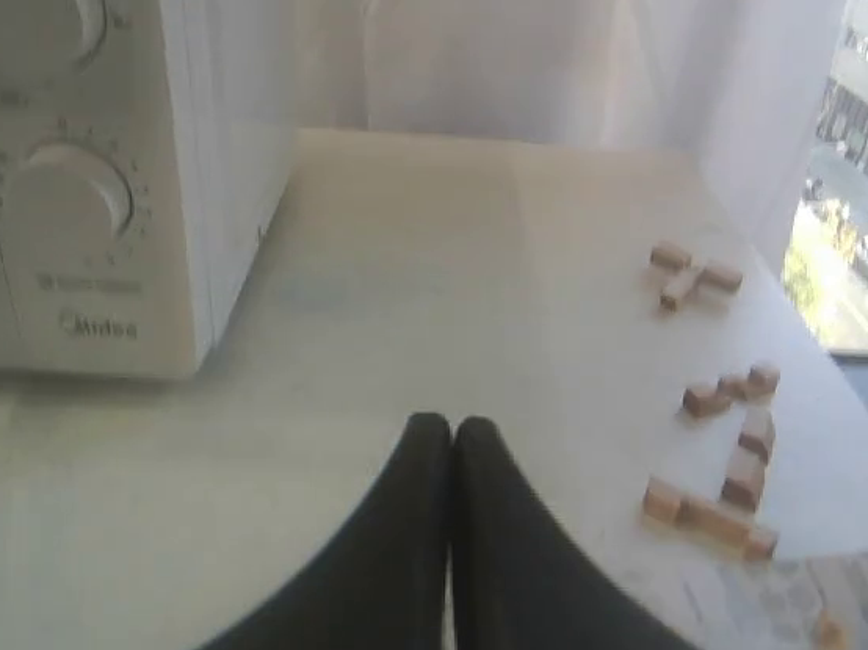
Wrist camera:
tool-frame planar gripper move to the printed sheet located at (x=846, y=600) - right 162mm and down 166mm
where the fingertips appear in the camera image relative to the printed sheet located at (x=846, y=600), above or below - above
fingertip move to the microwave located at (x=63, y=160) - left 156mm, up 2mm and forward 214mm
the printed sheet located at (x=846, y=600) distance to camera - 317mm
